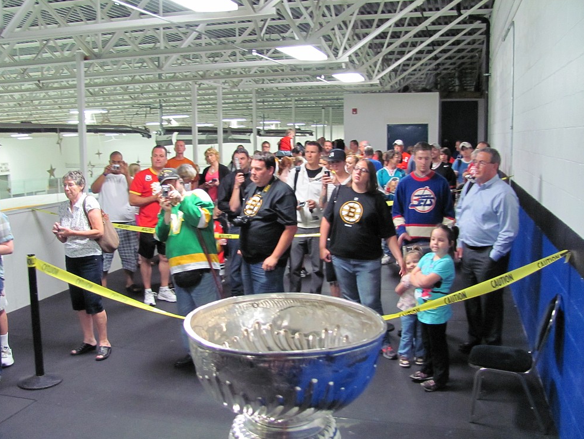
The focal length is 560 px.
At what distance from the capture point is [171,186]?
12.7 feet

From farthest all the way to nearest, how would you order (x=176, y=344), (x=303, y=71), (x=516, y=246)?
(x=303, y=71)
(x=516, y=246)
(x=176, y=344)

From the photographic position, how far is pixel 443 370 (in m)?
3.72

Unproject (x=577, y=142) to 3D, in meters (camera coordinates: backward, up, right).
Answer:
(-2.78, 0.39, 1.43)

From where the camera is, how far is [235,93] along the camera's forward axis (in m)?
22.0

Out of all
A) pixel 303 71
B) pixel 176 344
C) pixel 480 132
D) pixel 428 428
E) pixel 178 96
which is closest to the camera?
pixel 428 428

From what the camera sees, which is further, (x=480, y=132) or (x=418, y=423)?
(x=480, y=132)

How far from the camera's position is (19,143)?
736 centimetres

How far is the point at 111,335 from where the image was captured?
4967mm

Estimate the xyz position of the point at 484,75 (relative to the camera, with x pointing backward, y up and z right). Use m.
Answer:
(-12.96, 3.36, 4.49)

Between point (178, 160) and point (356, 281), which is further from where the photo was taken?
point (178, 160)

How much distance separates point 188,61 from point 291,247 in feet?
37.4

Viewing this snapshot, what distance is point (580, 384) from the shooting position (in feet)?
8.47

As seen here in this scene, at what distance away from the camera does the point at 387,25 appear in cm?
1023

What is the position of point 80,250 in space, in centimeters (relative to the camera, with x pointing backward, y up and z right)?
(-433, -24, -165)

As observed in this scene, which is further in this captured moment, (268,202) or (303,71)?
(303,71)

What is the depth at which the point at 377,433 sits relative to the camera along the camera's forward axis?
3.18 metres

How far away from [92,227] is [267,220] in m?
1.40

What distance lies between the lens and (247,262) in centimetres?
418

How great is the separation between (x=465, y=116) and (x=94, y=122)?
60.9 ft

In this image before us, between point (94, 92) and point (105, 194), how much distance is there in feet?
50.2

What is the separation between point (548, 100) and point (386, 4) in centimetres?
857

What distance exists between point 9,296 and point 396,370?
13.2 feet
